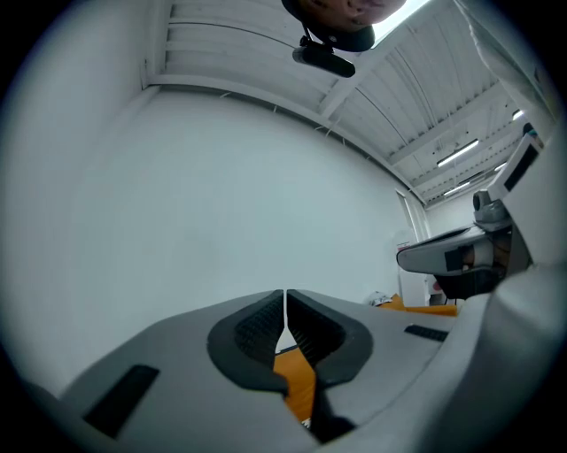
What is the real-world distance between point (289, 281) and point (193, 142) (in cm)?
97.7

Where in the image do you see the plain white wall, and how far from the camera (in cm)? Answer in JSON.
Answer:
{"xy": [221, 204], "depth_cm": 62.7}

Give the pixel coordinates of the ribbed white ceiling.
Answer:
[426,80]

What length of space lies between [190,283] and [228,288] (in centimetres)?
16.4

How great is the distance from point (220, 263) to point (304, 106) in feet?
5.409

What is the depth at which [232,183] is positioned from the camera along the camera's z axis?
68.1 cm

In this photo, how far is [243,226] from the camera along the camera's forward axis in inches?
25.47

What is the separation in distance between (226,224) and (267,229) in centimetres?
21.3

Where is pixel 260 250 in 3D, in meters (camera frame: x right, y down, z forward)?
(-0.113, 0.117, 0.650)

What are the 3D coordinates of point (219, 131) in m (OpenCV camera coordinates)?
(-0.428, -0.649, 0.736)

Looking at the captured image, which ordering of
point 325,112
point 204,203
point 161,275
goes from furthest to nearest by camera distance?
1. point 325,112
2. point 204,203
3. point 161,275

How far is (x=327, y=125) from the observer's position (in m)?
1.327

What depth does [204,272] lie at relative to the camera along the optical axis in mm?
508

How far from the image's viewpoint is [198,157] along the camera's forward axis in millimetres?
627

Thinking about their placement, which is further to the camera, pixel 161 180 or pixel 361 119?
pixel 361 119

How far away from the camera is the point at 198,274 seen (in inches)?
19.44

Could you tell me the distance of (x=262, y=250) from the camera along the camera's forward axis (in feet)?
2.148

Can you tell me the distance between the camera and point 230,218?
2.062 ft
